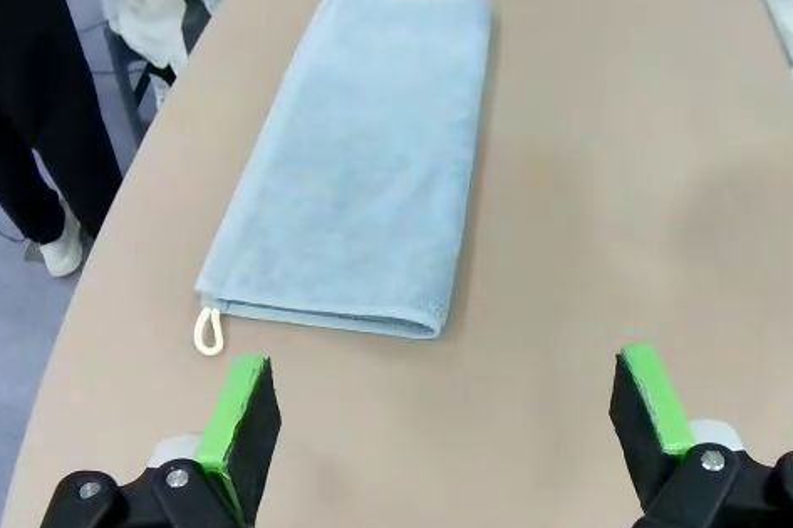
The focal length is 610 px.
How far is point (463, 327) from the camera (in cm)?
39.2
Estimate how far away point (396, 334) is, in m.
0.387
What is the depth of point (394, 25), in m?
0.566
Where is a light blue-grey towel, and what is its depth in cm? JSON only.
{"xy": [339, 233], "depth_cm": 42.9}
